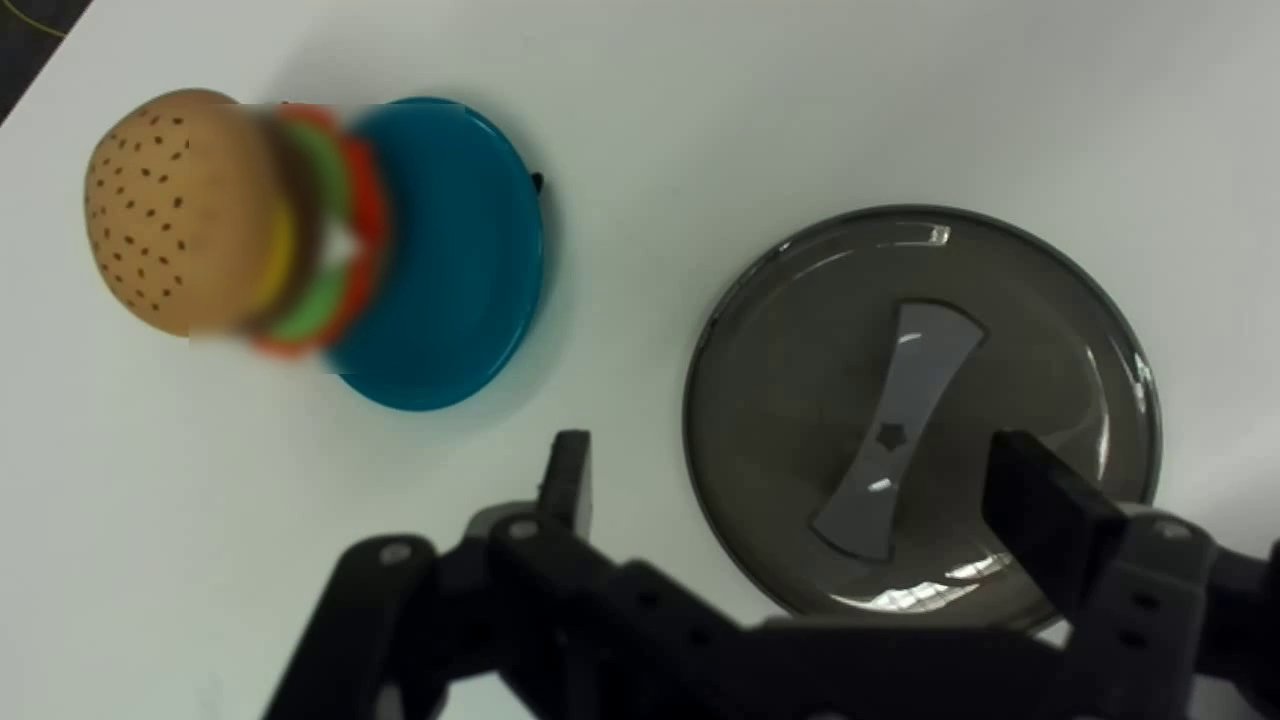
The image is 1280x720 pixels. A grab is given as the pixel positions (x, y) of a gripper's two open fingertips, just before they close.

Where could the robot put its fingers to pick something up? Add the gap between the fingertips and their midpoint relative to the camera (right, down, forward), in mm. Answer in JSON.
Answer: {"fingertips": [[230, 358], [286, 90]], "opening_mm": 79, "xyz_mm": [-111, -39, 212]}

